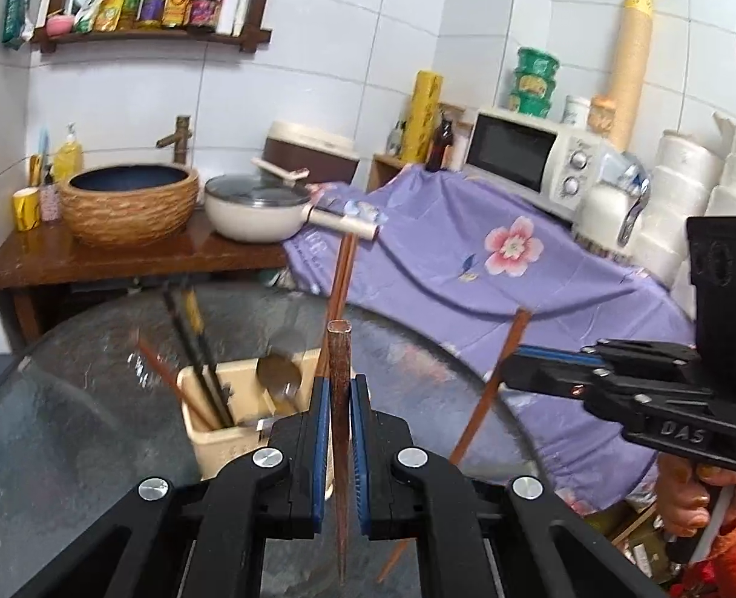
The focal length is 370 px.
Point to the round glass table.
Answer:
(58, 446)

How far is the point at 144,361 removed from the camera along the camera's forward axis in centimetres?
46.1

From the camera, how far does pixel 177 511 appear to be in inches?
2.37

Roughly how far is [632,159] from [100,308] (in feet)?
3.811

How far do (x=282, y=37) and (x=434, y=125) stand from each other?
2.040 ft

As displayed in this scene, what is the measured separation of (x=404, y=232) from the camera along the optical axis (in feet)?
3.360

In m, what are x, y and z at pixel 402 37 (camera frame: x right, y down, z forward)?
(0.154, -1.010, 1.180)

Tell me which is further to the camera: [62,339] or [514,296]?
[514,296]

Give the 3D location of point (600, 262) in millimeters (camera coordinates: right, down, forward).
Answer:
(520, -76, 707)

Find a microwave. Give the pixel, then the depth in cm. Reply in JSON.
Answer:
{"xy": [530, 162], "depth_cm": 93.9}

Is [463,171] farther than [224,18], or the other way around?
[463,171]

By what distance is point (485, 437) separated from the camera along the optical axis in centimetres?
48.5

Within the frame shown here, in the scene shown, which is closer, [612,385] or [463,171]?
[612,385]

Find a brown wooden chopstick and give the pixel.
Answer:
[341, 459]

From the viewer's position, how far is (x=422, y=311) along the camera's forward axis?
899 millimetres

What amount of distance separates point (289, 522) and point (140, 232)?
0.840m

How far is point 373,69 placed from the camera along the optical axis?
47.52 inches

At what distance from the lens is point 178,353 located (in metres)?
0.499

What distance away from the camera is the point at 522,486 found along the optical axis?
2.60 inches

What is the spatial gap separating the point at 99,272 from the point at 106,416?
17.74 inches
